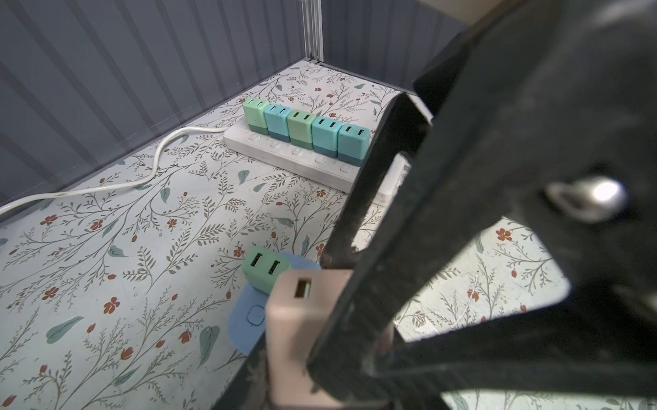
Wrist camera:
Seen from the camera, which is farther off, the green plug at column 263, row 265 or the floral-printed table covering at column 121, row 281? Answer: The floral-printed table covering.
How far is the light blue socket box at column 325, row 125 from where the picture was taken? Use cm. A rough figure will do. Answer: 32 centimeters.
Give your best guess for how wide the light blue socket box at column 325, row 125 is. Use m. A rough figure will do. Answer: 0.04 meters.
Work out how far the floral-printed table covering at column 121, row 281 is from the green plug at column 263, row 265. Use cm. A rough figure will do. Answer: 21 centimeters.
